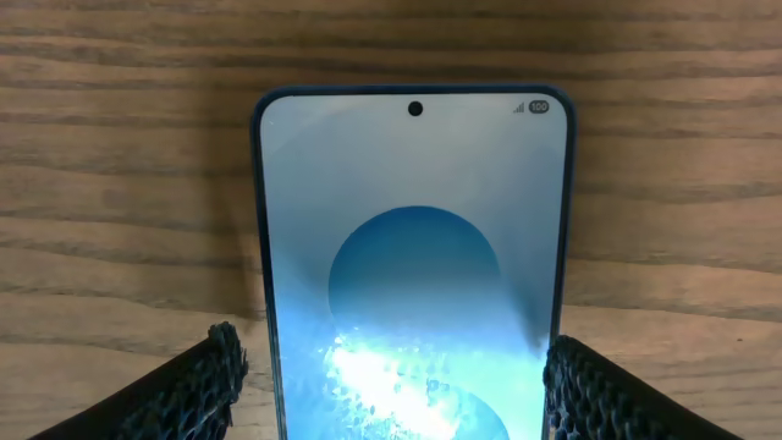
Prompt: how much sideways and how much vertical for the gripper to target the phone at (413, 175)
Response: right 0.2 inches; up 1.6 inches

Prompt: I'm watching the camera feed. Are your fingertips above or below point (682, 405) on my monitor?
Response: above

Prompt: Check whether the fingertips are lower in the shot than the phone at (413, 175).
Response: yes

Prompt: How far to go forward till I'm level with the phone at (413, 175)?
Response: approx. 0.7 inches

